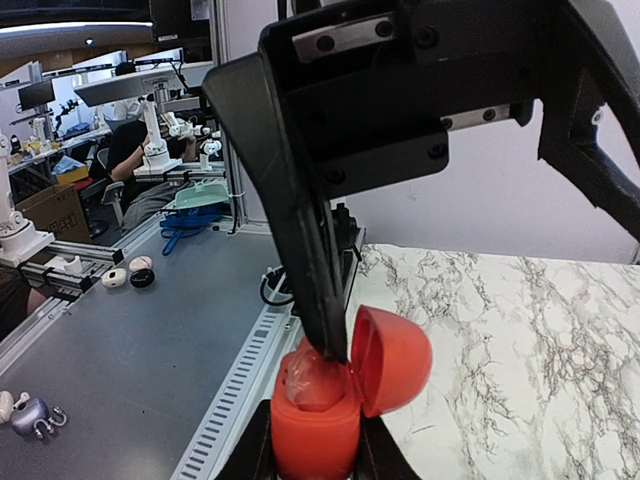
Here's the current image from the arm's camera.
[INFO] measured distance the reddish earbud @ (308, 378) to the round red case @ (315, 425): 0.5 inches
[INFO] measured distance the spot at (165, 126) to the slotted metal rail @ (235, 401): 44.6 inches
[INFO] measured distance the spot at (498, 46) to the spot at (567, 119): 1.3 inches
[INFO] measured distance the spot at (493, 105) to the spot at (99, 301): 26.1 inches
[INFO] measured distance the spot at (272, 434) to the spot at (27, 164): 125.2 inches
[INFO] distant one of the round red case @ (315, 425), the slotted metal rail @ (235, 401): The slotted metal rail
